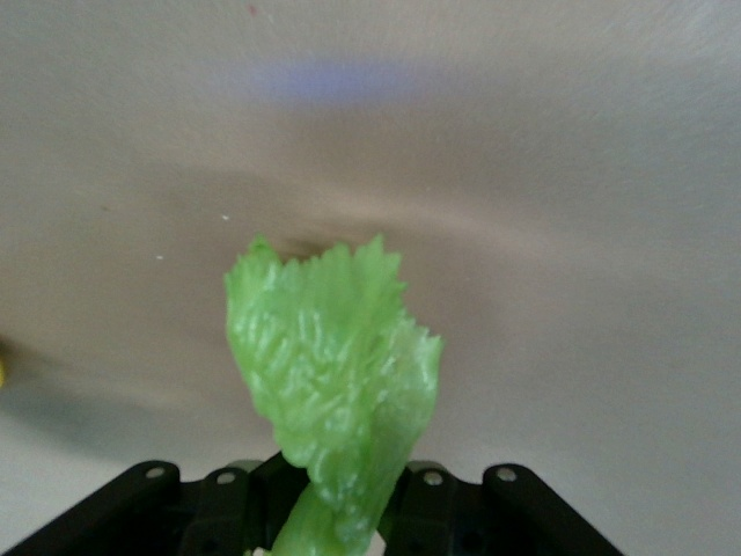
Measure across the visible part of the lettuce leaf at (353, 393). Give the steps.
Actual span: about 4.9 cm
Endpoints: (253, 398), (436, 390)
Apparent span = sqrt((436 - 253)^2 + (398 - 390)^2) = 183 px
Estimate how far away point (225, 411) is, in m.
0.179
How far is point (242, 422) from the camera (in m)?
0.181
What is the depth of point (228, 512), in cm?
9.4
